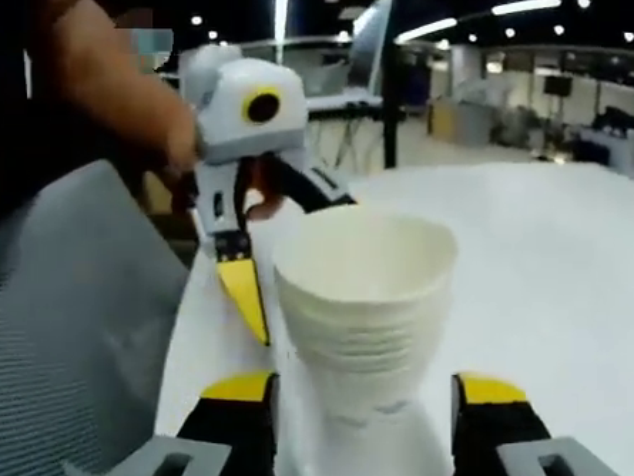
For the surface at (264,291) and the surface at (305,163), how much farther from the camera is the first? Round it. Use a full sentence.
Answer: From the viewpoint, the surface at (264,291) is farther than the surface at (305,163) by approximately 6 cm.
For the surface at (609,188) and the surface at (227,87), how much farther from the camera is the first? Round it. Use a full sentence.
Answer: From the viewpoint, the surface at (609,188) is farther than the surface at (227,87) by approximately 32 cm.
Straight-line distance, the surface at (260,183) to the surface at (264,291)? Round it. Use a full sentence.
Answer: The vector from the surface at (260,183) to the surface at (264,291) has a length of 10 cm.
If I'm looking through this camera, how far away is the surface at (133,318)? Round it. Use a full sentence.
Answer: Measured from the camera, the surface at (133,318) is 24 cm away.
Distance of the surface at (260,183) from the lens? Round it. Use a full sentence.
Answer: The surface at (260,183) appears at a camera distance of 24 cm.
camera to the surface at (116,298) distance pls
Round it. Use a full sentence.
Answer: Seen from the camera, the surface at (116,298) lies at a depth of 23 cm.
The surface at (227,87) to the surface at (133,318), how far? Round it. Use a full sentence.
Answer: The Euclidean distance from the surface at (227,87) to the surface at (133,318) measures 21 cm.
